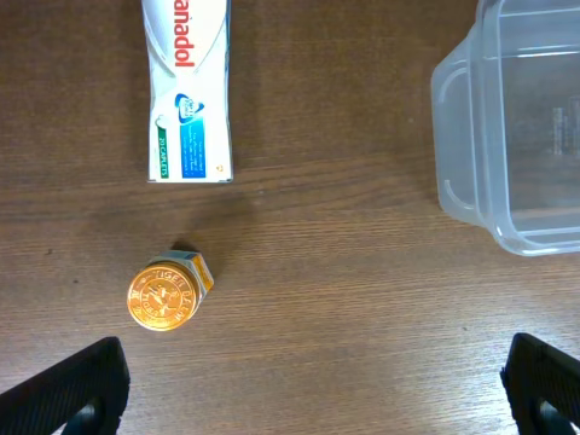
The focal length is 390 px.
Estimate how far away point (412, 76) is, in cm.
27.7
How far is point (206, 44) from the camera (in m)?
0.233
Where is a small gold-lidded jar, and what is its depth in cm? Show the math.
Position in the image: (169, 288)
Endpoints: (146, 267), (195, 312)
Size in the image = √((195 − 146)² + (312 − 267)²) = 67 px
Real size ≈ 3.7 cm
Distance = focal length × real size ÷ size in the image = 390 × 3.7 ÷ 67 = 21.5 cm
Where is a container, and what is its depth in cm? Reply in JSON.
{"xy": [569, 80], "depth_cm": 28.5}
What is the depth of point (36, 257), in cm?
26.4
